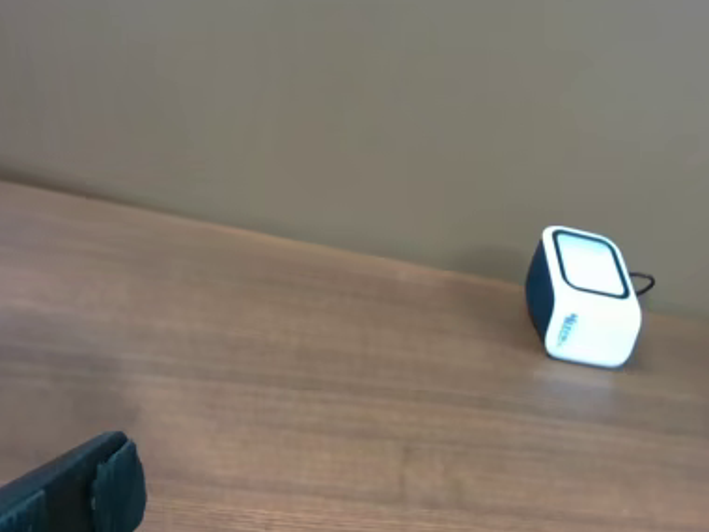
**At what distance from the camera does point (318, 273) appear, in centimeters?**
58.9

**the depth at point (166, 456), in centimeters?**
35.9

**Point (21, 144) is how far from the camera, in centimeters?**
61.4

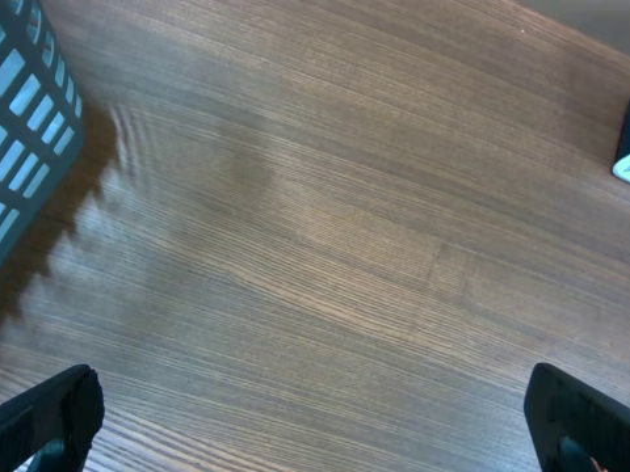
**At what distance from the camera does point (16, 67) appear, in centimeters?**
21.6

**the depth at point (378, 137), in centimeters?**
39.3

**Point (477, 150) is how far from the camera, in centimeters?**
40.7

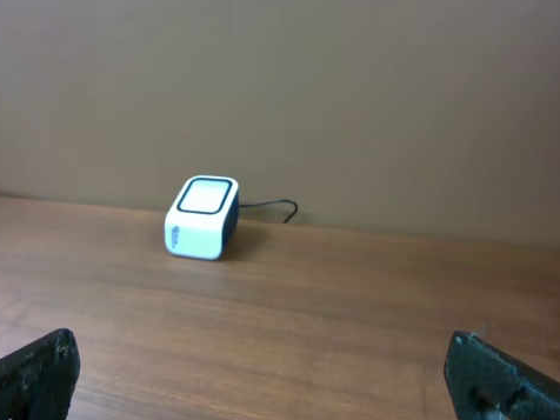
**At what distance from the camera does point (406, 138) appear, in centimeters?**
58.9

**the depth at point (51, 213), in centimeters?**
70.0

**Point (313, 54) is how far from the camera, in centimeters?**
56.7

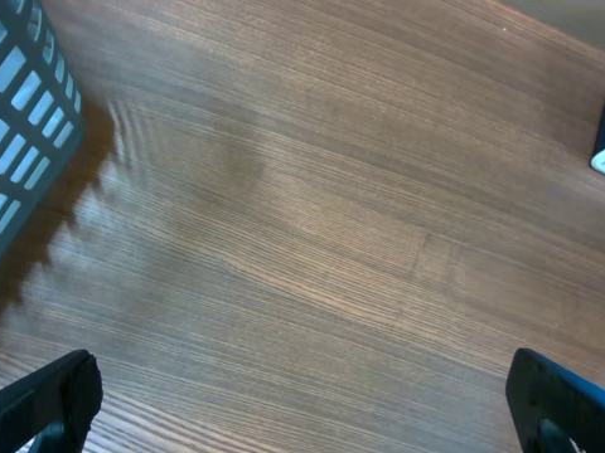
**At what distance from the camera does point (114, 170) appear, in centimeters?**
34.9

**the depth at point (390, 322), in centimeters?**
36.2

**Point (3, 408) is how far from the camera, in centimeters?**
6.8

